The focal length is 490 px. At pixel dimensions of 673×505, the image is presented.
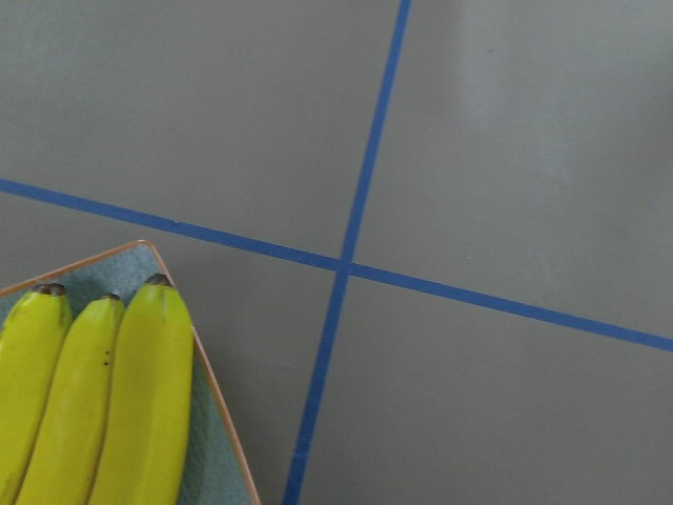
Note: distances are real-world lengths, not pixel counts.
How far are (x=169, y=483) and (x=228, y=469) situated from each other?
0.105 ft

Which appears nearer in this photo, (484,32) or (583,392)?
(583,392)

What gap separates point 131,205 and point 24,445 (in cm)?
19.1

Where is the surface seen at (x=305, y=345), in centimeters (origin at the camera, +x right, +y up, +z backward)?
(-2.3, -6.7, -35.8)

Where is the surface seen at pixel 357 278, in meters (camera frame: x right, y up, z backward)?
(0.016, -0.018, -0.380)

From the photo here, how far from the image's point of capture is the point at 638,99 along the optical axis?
0.47m

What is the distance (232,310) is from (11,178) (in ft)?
0.67

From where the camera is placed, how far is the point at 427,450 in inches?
13.49

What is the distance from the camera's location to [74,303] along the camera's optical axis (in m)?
0.30

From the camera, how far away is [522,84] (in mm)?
461

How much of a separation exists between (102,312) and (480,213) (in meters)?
0.29

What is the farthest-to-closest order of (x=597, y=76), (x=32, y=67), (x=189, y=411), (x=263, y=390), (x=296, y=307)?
1. (x=597, y=76)
2. (x=32, y=67)
3. (x=296, y=307)
4. (x=263, y=390)
5. (x=189, y=411)

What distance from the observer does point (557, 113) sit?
0.45 meters

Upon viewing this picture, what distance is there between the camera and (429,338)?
1.213ft

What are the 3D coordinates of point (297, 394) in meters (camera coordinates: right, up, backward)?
(-0.028, -0.099, -0.346)

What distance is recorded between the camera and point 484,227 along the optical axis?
15.98 inches

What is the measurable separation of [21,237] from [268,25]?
10.95 inches

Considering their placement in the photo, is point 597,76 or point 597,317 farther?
point 597,76

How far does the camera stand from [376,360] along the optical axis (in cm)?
36.0

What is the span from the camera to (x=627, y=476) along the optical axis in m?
0.35

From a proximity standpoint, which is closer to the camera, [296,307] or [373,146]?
[296,307]

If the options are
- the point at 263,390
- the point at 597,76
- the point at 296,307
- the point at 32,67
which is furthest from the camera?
the point at 597,76

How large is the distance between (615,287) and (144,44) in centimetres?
45.3
